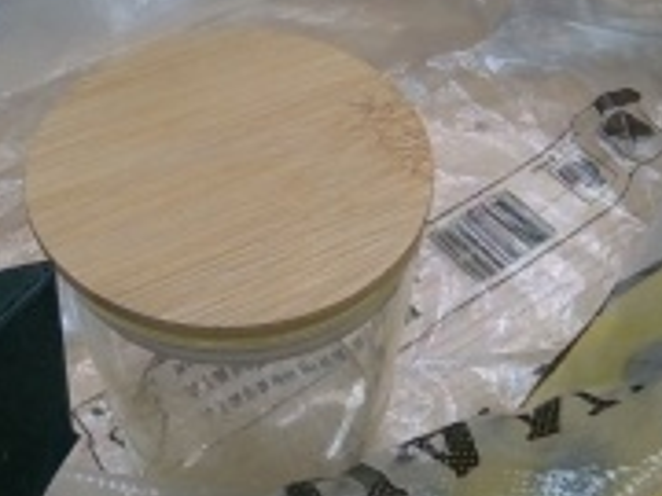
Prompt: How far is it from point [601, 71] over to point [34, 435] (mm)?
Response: 284 mm

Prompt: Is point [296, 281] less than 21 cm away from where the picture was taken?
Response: Yes

